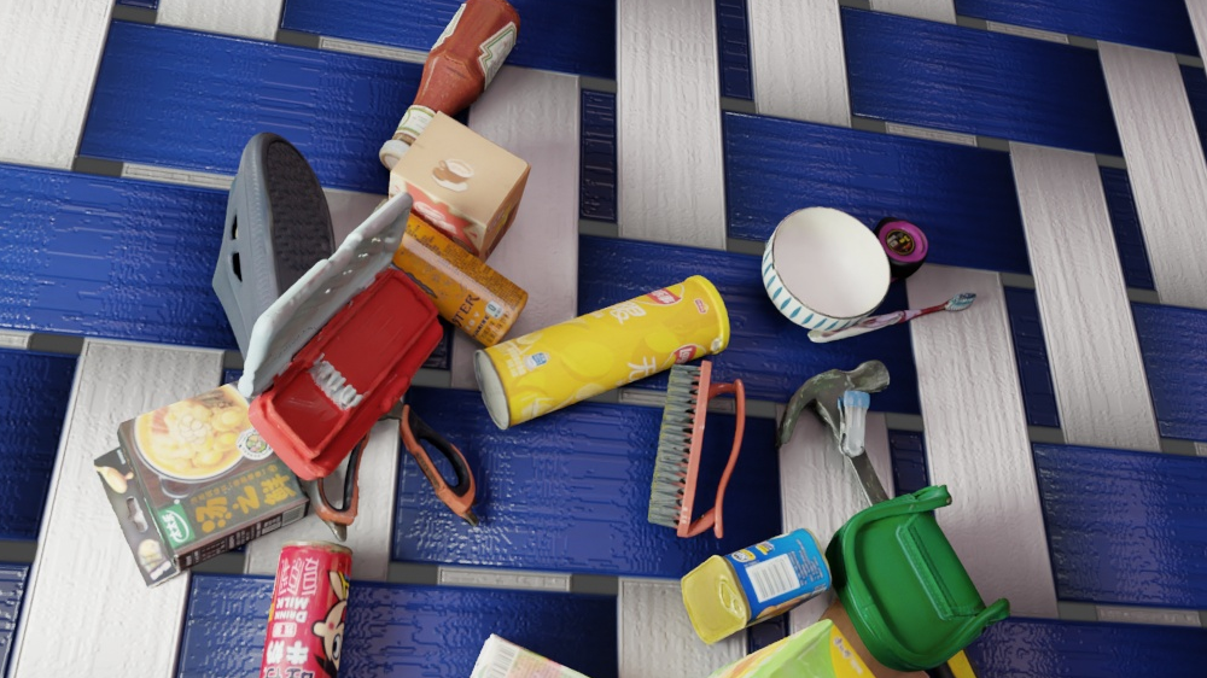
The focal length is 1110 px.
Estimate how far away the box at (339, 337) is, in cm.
81.5
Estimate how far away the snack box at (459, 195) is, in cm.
95.5
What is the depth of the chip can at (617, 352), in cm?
94.0
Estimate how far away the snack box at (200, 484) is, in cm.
83.3
